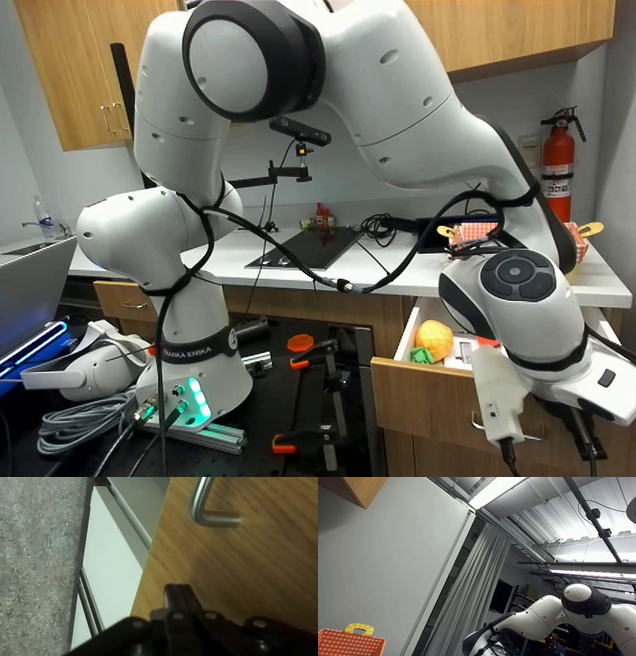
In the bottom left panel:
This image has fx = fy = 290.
Measured point to point, the surface at <122, 488> and the surface at <180, 603> are 71.6 cm apart.
Between the surface at <272, 613> and the surface at <122, 488>, the nearer to the camera turns out to be the surface at <272, 613>.
The camera depth at the surface at <52, 643> is 130.6 cm.
In this photo, of the surface at <143, 556> and the surface at <180, 603>, the more distant one is the surface at <143, 556>.
Relative to the camera, the surface at <99, 576> sits at a depth of 78.7 cm.
The camera depth at the surface at <65, 627> is 127.7 cm.
The actual distance between the surface at <272, 613> and the surface at <52, 643> is close to 132.8 cm.
Straight-line distance, the surface at <143, 556> to the surface at <99, 576>: 25.6 cm.
